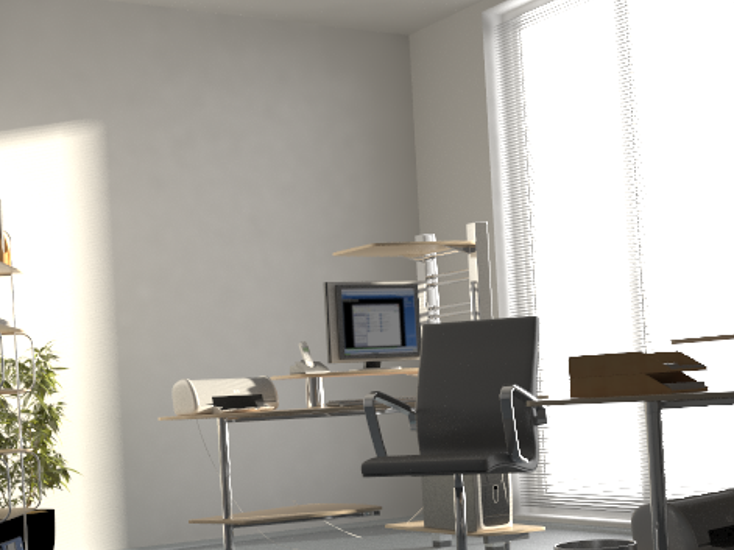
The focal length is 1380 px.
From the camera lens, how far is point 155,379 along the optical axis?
7659 mm

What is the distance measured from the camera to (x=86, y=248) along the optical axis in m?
7.55

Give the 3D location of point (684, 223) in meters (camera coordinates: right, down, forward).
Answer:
(1.57, -0.26, 6.76)

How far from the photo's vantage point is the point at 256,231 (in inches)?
317

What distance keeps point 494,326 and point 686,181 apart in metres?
1.75

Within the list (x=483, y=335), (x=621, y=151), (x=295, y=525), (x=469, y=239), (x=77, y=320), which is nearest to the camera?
(x=483, y=335)

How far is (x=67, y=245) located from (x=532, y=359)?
10.5ft

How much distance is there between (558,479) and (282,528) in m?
1.64

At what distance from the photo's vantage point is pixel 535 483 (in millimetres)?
7659

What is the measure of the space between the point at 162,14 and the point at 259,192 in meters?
1.10

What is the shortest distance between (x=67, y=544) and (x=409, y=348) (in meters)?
2.20

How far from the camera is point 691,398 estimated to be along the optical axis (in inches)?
133

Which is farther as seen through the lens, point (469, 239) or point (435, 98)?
point (435, 98)

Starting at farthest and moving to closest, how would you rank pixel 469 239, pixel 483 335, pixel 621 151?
pixel 621 151, pixel 469 239, pixel 483 335

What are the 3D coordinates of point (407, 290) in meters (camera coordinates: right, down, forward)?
(0.19, 0.08, 6.59)

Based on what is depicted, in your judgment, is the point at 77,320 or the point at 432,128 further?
the point at 432,128

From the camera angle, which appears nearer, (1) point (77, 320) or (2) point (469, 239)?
(2) point (469, 239)

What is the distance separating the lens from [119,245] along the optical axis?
7642 millimetres

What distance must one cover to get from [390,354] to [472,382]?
1233mm

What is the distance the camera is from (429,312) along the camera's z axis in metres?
6.90

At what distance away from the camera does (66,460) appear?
7374 mm

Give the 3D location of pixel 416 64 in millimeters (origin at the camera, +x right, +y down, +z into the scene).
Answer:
(313, -1288, 8618)

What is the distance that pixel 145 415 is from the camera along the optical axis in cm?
761
